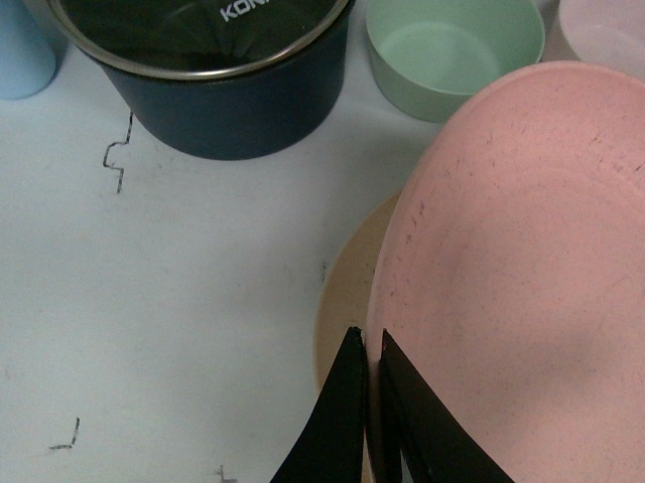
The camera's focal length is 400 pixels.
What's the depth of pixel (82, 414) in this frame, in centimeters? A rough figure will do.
22 cm
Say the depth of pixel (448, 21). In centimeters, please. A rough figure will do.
31 cm
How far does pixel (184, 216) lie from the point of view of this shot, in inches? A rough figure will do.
10 in
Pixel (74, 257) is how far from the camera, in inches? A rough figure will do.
10 in
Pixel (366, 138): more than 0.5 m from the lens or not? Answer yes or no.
no
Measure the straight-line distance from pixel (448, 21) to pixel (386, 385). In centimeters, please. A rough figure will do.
32 cm
